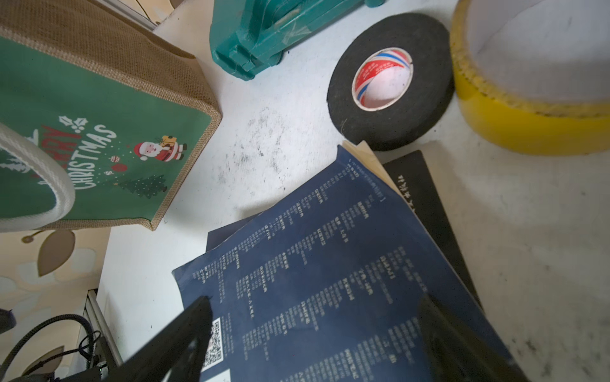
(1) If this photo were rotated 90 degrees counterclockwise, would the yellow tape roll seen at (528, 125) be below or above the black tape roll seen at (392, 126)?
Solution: above
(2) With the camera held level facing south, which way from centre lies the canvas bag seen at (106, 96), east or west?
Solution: east
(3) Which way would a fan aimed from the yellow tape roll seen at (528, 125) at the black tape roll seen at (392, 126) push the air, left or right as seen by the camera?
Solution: left
